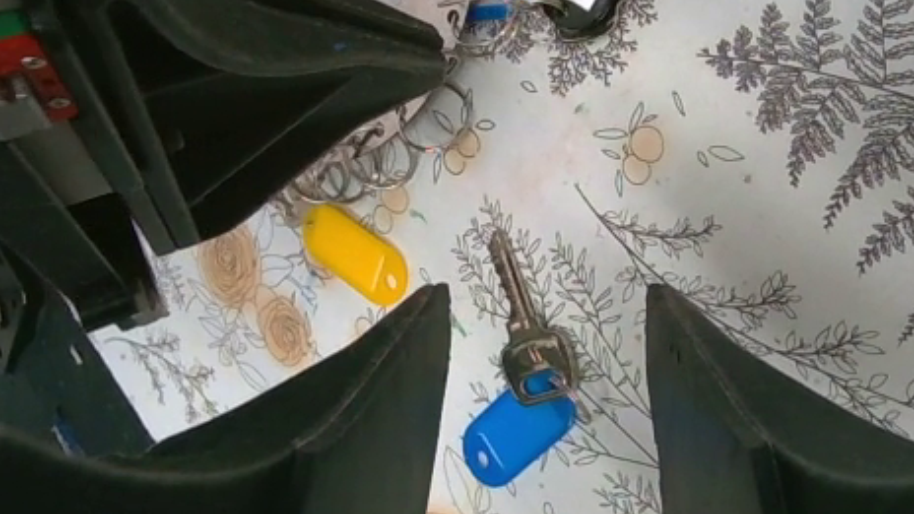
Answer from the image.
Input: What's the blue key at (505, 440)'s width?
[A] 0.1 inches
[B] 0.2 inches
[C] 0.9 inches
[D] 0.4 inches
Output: [C]
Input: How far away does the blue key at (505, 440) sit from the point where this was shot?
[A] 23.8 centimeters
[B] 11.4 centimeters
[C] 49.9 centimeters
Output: [A]
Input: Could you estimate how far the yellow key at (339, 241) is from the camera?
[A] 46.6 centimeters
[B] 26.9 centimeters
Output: [B]
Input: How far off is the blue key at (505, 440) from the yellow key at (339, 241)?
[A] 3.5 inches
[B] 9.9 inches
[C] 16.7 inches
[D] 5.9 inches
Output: [A]
